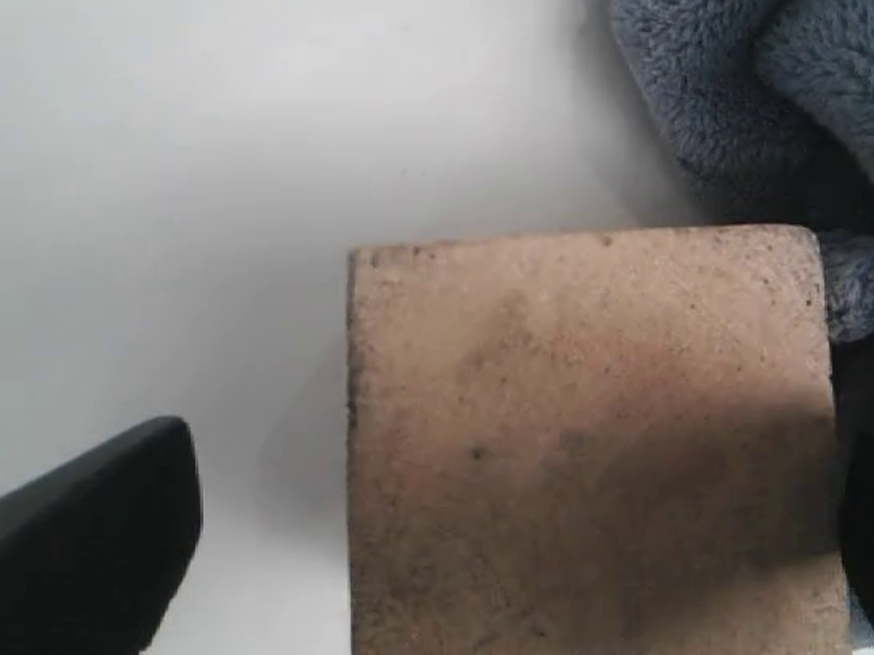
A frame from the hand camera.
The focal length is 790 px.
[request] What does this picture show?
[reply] A worn, tan block with a speckled surface sits on a pale surface beside a fuzzy blue-grey cloth, with dark gripper fingers at the edges.
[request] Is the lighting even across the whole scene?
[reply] No, there are soft shadows on parts of the scene.
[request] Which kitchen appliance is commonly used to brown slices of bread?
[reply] A toaster
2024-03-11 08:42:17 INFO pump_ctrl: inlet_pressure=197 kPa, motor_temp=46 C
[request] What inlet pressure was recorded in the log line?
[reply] The inlet pressure was 197 kPa.
[request] The wooden cube near x=594, y=457: offset from the fingertips, in the hand frame? [meters]
[reply] Right 0.012 m, then up 0.007 m, then forward 0.006 m.
[request] Compared with the jaws, is the towel near x=833, y=92 on the left or the right?
[reply] Right.
